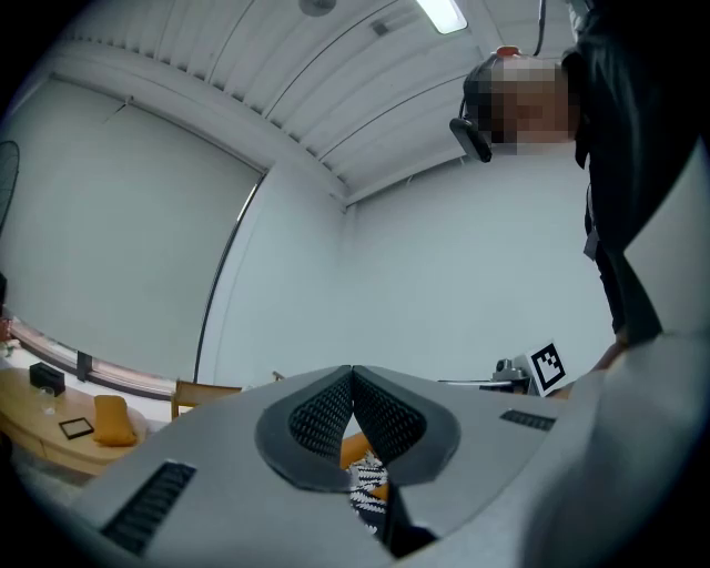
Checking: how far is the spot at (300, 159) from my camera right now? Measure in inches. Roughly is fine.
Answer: 56in
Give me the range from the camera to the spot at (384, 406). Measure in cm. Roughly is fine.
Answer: 7cm
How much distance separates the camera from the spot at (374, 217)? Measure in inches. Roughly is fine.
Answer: 69in
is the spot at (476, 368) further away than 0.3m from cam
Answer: yes
